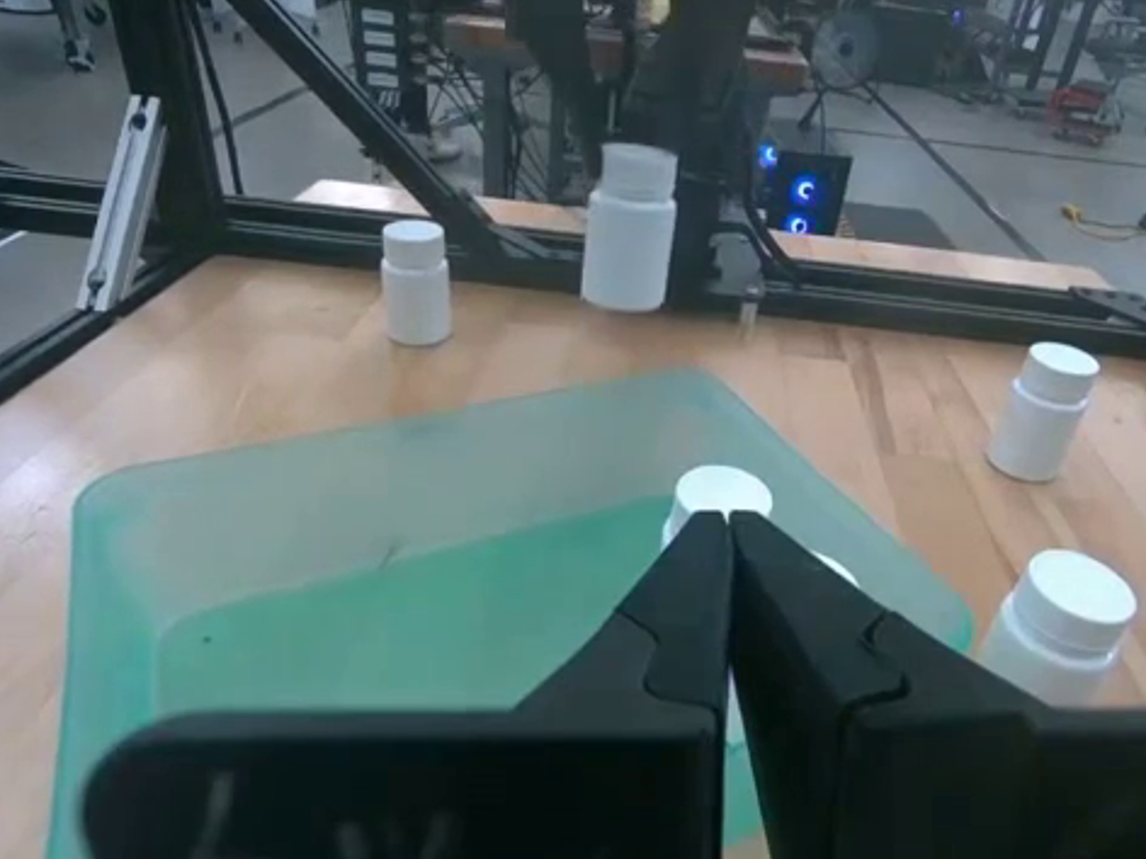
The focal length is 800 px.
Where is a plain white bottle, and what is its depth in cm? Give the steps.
Position in the image: (630, 222)
Endpoints: (619, 308), (640, 147)
Apparent size = √((640 - 619)² + (308 - 147)²) = 162 px
Real size ≈ 7.2 cm
Distance = focal length · real size / apparent size = 800 · 7.2 / 162 = 35.6 cm
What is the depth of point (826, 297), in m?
0.592
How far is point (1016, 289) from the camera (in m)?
0.633
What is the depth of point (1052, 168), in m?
4.091
